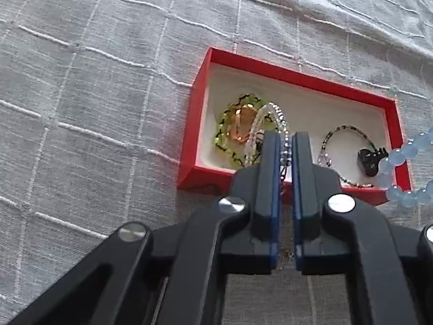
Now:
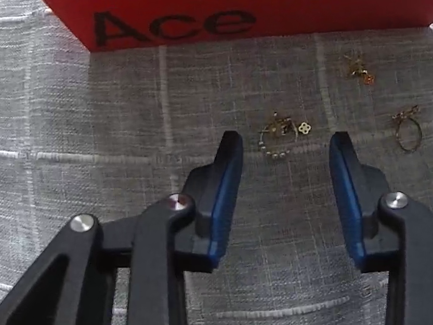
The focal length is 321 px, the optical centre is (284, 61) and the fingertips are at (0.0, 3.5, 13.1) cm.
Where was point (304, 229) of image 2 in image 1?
[287, 306]
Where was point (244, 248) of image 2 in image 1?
[255, 312]
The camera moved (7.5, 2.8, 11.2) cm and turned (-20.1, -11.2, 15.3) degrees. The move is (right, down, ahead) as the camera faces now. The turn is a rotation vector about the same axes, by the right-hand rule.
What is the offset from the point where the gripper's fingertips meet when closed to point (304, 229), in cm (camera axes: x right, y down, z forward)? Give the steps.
Same point in image 1: (287, 306)
Lens distortion: too large to triangulate
Depth ~ 11.8 cm
Right of the camera ~ 0.8 cm
Down from the camera ~ 6.9 cm
Offset = (right, down, depth) - fingertips = (0.8, 6.9, 11.8) - (0.0, 3.5, 13.1) = (0.8, 3.4, -1.3) cm
Between the fingers? no
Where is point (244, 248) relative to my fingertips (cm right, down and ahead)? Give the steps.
Same point in image 1: (255, 312)
Lens distortion: too large to triangulate
Depth ~ 11.2 cm
Right of the camera ~ -1.6 cm
Down from the camera ~ 7.5 cm
Offset = (right, down, depth) - fingertips = (-1.6, 7.5, 11.2) - (0.0, 3.5, 13.1) = (-1.6, 4.0, -1.9) cm
Between the fingers? no
